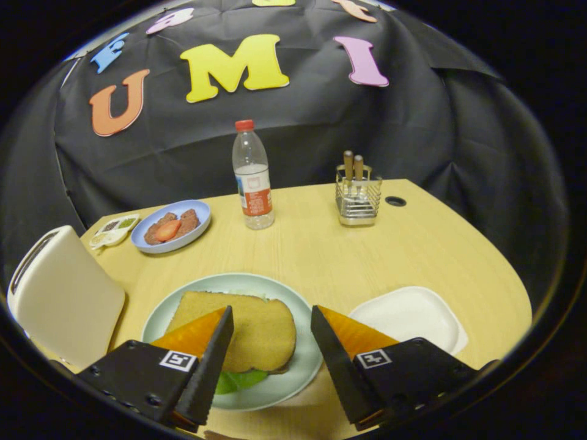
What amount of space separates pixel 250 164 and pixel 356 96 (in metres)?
0.567

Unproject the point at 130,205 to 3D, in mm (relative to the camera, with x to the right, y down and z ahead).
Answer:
(-660, -76, 597)

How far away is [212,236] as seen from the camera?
0.374 meters

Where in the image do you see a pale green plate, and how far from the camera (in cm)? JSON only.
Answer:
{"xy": [307, 360], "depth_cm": 13.7}

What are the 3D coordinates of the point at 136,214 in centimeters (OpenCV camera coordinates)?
(-47.6, -2.2, 45.8)

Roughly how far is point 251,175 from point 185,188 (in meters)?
0.450

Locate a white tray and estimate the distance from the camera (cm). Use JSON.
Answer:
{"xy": [408, 315], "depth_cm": 17.3}

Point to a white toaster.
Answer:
(64,296)

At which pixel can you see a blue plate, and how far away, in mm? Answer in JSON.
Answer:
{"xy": [198, 228], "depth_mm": 354}

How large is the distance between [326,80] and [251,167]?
1.753ft

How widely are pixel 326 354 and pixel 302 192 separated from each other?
0.511 m

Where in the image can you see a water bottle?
(253, 177)

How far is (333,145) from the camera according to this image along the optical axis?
659 mm

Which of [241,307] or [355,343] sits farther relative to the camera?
[241,307]

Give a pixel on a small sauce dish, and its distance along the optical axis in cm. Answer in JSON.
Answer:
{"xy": [115, 228], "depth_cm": 38.6}

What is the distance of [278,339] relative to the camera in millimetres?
138

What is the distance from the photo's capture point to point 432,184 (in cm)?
76.1

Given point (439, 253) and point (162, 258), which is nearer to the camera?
point (439, 253)

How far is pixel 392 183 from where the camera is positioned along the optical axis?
61.5 centimetres

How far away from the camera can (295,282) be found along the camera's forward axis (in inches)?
10.13

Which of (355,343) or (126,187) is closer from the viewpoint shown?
(355,343)

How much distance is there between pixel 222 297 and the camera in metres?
0.178

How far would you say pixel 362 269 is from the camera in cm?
27.1
